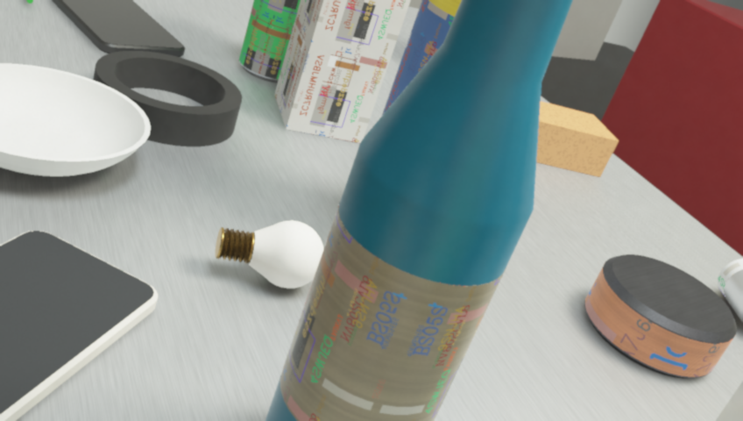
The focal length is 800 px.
> Need the farther of the bulb located at (274,252) and the box located at (573,140) from the camera.
The box
> Is the can located at (660,317) at less than 100 cm from the camera? Reply YES or NO.
YES
> What depth would a depth sensor at the camera report for pixel (544,133)?
About 69.8 cm
